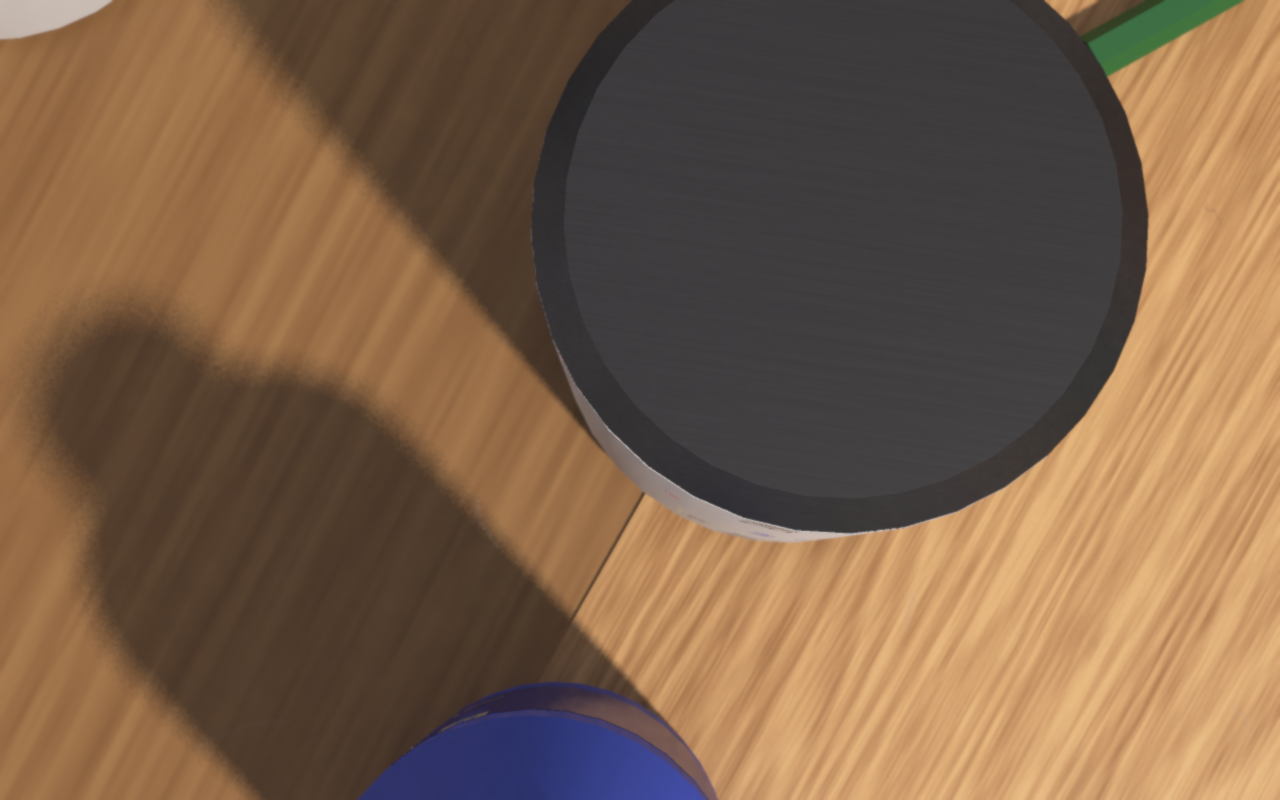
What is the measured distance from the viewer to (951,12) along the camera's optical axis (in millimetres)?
267

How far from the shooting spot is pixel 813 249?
0.265 meters

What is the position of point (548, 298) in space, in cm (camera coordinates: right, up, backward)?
(-1.1, 1.2, -26.8)

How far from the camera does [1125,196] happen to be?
266mm

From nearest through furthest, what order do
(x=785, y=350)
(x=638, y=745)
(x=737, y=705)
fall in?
1. (x=785, y=350)
2. (x=638, y=745)
3. (x=737, y=705)

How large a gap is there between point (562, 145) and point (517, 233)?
0.361 feet

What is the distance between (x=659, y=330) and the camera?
0.867 feet

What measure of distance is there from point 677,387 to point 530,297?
0.116 meters

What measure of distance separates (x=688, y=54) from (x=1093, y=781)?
161 mm

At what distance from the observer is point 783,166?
0.872ft

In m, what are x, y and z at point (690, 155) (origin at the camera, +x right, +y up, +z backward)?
(0.006, 0.029, -0.266)

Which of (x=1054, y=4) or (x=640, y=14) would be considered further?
(x=1054, y=4)

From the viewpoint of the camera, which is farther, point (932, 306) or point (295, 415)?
point (295, 415)

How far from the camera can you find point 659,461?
26.6 centimetres

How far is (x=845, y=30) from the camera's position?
0.876 feet

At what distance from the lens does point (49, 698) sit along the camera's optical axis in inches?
14.61

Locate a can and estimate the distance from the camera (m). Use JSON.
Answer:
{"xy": [836, 253], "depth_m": 0.265}
